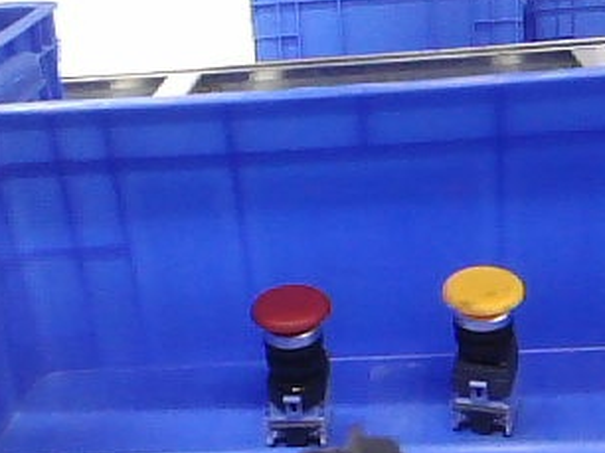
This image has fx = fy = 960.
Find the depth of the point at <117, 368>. 54.8 centimeters
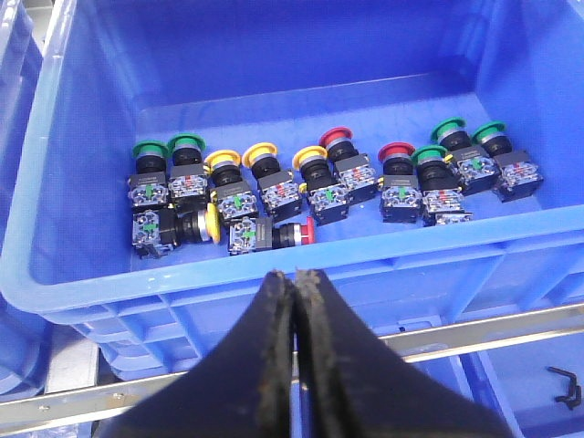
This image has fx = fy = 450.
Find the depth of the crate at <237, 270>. 23.8 centimeters
